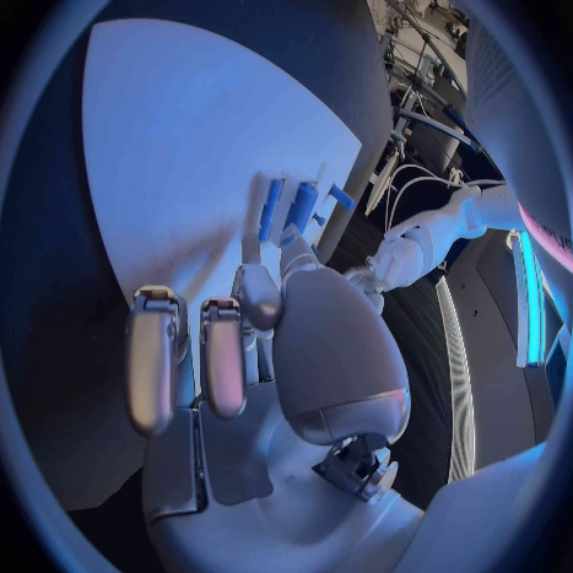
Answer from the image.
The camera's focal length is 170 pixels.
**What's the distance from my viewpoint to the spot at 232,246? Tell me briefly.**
It's roughly 143 mm from the lens.

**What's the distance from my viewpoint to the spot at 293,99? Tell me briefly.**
It's roughly 96 mm from the lens.

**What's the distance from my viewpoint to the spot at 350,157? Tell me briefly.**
It's roughly 255 mm from the lens.

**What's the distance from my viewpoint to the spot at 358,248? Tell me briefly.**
It's roughly 1770 mm from the lens.

